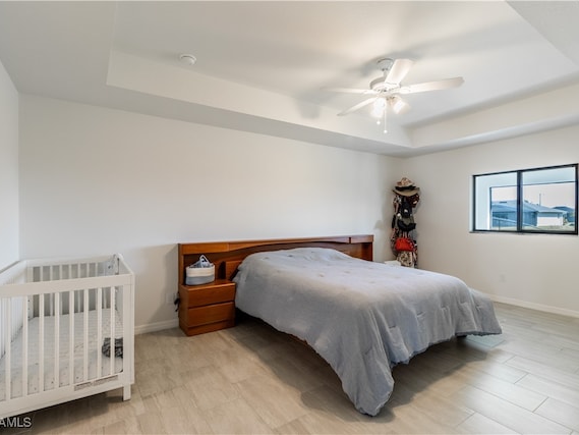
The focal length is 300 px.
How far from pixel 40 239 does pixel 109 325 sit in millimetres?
1227

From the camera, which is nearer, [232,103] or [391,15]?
[391,15]

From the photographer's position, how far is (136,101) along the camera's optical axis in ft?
9.45

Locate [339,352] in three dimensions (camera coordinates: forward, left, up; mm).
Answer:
(2040, -335, -913)

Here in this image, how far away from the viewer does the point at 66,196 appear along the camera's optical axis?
9.36ft

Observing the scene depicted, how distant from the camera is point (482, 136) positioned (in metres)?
4.07

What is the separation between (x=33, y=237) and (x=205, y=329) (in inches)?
71.2

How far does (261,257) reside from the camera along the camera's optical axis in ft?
11.3

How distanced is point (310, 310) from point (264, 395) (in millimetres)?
673

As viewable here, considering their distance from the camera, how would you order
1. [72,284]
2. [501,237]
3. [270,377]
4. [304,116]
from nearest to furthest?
[72,284] → [270,377] → [304,116] → [501,237]

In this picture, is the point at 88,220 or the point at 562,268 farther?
the point at 562,268

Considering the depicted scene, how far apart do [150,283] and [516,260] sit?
4.78 metres

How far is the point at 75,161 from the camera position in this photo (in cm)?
289

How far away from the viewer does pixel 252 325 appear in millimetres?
3398

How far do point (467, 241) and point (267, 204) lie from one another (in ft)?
10.5

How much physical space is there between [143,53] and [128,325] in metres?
2.21

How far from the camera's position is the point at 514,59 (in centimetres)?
267

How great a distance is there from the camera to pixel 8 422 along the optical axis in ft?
5.71

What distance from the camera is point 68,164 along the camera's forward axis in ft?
9.38

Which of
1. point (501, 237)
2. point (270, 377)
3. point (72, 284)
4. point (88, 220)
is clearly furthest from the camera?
point (501, 237)

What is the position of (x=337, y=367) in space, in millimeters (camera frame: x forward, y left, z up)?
(2022, -318, -1001)

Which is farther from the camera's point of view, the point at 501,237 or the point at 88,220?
the point at 501,237

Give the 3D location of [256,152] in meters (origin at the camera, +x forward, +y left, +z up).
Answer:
(3.97, 0.43, 0.86)
